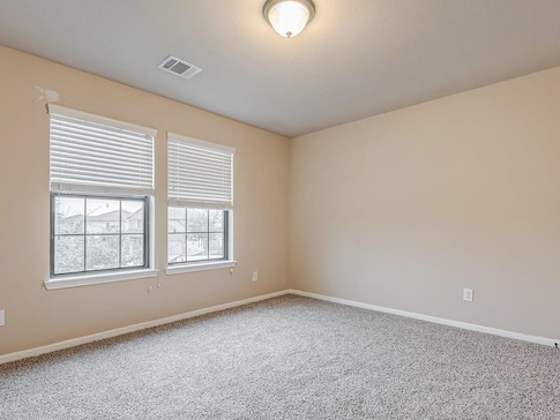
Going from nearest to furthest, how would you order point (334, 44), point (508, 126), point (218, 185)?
1. point (334, 44)
2. point (508, 126)
3. point (218, 185)

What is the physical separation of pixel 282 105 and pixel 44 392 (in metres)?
3.27

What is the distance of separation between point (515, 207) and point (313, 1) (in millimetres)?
2639

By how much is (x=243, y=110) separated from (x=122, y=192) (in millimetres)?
1652

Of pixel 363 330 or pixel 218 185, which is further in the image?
pixel 218 185

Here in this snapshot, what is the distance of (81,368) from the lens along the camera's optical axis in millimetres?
2488

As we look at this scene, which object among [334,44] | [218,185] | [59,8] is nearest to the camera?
[59,8]

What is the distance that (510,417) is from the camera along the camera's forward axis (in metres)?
1.92

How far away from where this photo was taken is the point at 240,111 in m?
4.02

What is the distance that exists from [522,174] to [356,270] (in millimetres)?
2101

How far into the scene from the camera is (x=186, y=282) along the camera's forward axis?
3.81m

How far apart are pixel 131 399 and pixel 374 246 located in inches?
121

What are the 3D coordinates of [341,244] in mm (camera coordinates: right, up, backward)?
(824, -456, -4557)

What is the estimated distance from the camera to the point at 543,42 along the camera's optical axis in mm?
2525

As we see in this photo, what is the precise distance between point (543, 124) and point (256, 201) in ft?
10.6

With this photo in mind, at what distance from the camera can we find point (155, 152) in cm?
353

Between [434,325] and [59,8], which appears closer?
[59,8]

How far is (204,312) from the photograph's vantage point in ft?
13.0

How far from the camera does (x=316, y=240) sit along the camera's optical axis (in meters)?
4.84

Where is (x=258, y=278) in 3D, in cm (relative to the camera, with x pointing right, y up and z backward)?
(-31, -95, -469)

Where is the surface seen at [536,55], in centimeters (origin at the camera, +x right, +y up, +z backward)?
(210, 126, -273)

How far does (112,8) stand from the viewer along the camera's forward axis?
6.96 feet
